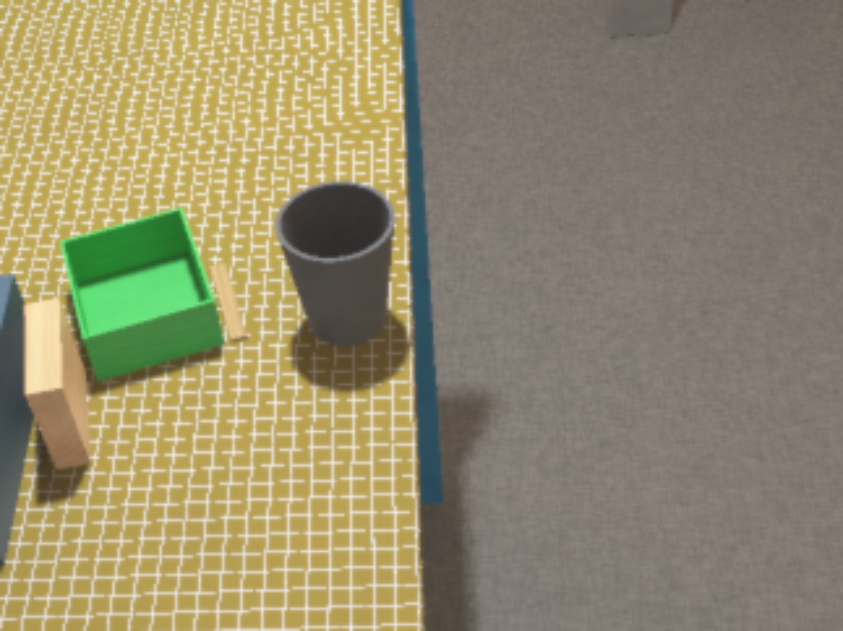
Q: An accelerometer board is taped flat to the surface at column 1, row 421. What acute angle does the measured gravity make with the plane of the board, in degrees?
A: 0°
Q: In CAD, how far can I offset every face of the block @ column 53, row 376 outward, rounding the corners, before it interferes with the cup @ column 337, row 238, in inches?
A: 5 in
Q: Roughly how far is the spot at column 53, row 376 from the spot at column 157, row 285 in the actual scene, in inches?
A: 6 in
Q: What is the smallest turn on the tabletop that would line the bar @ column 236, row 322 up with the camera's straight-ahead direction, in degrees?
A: 15°
